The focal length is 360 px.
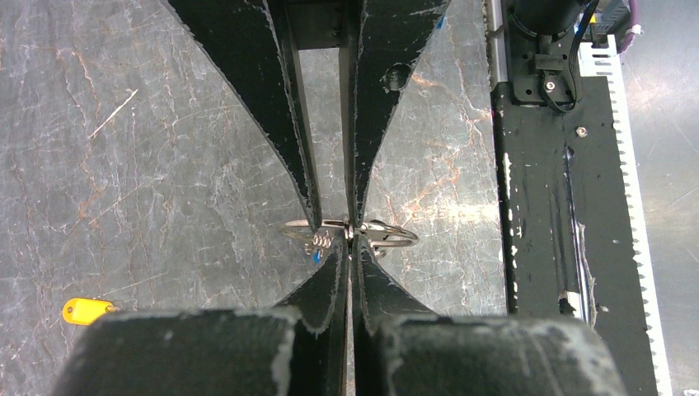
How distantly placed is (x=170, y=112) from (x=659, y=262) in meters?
0.49

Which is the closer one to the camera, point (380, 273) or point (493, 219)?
point (380, 273)

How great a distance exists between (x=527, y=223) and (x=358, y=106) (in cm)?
28.5

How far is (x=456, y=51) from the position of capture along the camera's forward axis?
0.38m

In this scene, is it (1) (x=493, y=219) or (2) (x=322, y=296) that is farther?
(1) (x=493, y=219)

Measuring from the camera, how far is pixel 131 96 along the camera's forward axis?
0.37m

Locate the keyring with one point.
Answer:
(401, 240)

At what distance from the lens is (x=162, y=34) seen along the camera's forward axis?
1.259 feet

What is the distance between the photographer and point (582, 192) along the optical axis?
338 mm

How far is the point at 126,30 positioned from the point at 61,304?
0.29 meters

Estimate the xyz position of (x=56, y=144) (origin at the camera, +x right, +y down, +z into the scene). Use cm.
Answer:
(-30.2, -5.5, 35.7)

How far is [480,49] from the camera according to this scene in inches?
14.77

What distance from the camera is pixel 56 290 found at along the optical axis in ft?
1.07

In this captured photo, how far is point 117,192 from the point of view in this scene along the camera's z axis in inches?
13.63

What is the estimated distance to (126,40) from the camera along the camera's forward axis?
0.38m

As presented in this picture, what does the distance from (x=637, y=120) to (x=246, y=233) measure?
1.317ft

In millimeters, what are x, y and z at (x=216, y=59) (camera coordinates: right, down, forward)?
(-34, -34, 86)

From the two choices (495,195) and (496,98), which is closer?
(495,195)
